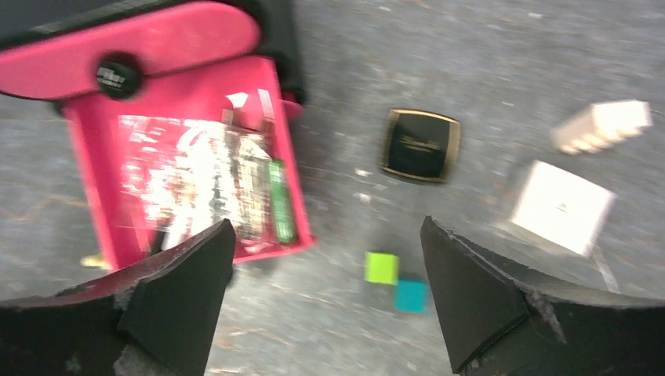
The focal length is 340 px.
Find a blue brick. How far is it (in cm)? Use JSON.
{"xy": [412, 289], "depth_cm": 28.9}
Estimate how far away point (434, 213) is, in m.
0.319
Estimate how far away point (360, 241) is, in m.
0.325
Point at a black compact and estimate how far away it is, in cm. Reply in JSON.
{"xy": [419, 158], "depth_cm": 31.0}
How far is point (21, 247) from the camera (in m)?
0.375
